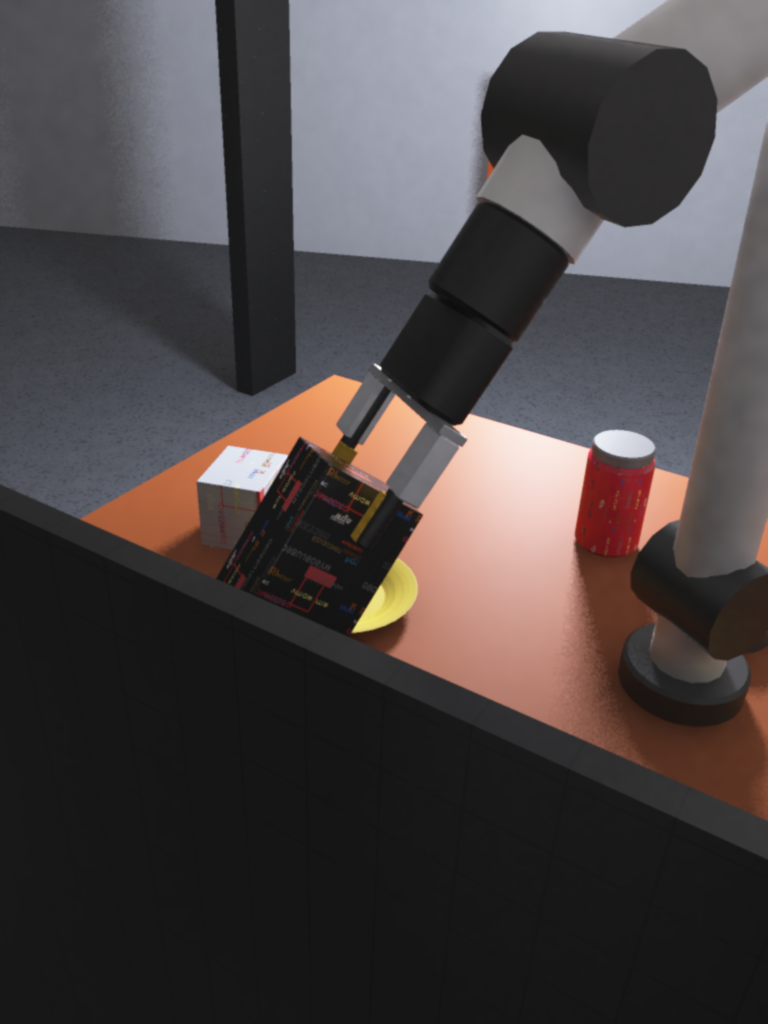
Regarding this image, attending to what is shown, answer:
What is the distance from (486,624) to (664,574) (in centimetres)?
21.9

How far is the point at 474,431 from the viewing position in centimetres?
137.2

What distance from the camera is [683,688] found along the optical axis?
2.811 ft

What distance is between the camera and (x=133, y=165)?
446.0cm

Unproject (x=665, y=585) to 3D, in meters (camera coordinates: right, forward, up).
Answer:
(0.254, 0.831, -0.066)

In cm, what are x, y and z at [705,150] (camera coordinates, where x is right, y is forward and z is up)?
(18.3, 52.3, 20.5)

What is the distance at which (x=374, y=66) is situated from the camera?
4048 mm

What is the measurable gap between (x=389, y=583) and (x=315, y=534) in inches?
18.88

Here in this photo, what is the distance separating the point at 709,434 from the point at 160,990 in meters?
0.65

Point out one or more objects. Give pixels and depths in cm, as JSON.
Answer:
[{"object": "jar", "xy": [615, 493], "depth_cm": 104.8}]

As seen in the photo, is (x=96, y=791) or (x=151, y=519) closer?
(x=96, y=791)

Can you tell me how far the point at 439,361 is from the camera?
53.2cm

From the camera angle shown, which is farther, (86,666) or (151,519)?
(151,519)

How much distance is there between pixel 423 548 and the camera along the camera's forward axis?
43.42 inches

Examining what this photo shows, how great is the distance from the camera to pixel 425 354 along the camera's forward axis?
21.62 inches

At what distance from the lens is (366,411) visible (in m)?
0.61

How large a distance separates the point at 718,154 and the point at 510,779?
4178mm

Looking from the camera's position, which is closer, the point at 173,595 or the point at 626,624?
the point at 173,595
